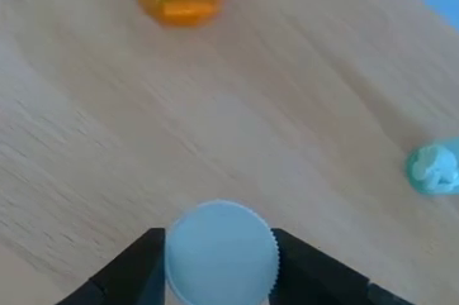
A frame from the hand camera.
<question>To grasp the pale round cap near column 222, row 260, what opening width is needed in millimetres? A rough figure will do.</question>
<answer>27 millimetres</answer>
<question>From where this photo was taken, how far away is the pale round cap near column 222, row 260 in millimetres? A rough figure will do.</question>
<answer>94 millimetres</answer>
